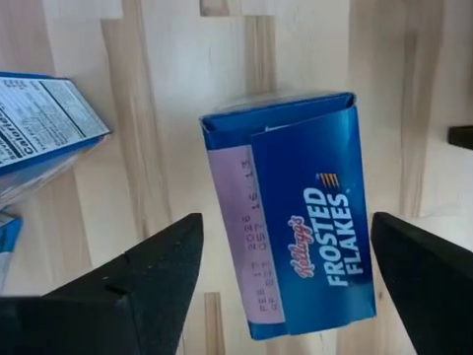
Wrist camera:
**the blue cereal box seen at (283, 147) broader than 20 millimetres**
yes

**How long is the blue cereal box seen at (283, 147) in actual size? Give it in mm.**
67 millimetres

**Checking: how far is the blue cereal box seen at (283, 147) from my camera right now? Give it in mm.**
80 millimetres

